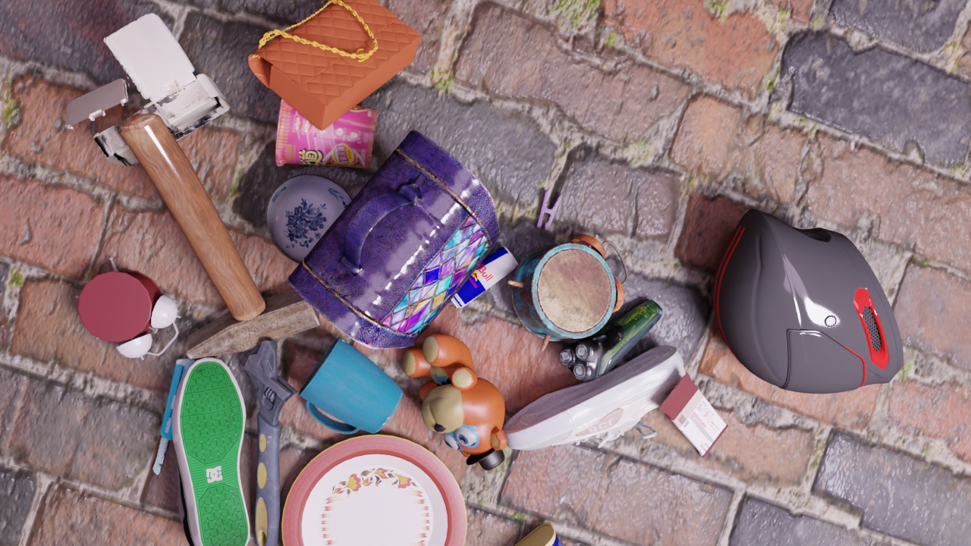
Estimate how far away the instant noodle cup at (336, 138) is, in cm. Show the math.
Edges: (276, 133), (373, 141)
Physical size parallel to the image plane ≈ 11.6 cm
Size in the image = √((373 - 276)² + (141 - 133)²) = 97 px
Focal length ≈ 700 px
Distance from the camera = focal length · physical size / size in the image = 700 · 11.6 / 97 = 83.7 cm
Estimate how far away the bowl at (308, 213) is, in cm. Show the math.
Edges: (333, 181), (278, 248)
Physical size parallel to the image plane ≈ 10.4 cm
Size in the image = √((333 - 278)² + (248 - 181)²) = 87 px
Distance from the camera = focal length · physical size / size in the image = 700 · 10.4 / 87 = 83.7 cm
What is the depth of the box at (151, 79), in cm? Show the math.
Edges: (66, 126), (173, 37)
Physical size parallel to the image plane ≈ 15.1 cm
Size in the image = √((173 - 66)² + (126 - 37)²) = 139 px
Distance from the camera = focal length · physical size / size in the image = 700 · 15.1 / 139 = 76.0 cm
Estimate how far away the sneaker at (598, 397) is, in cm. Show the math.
Edges: (509, 446), (685, 370)
Physical size parallel to the image plane ≈ 23.8 cm
Size in the image = √((685 - 509)² + (446 - 370)²) = 192 px
Distance from the camera = focal length · physical size / size in the image = 700 · 23.8 / 192 = 86.8 cm
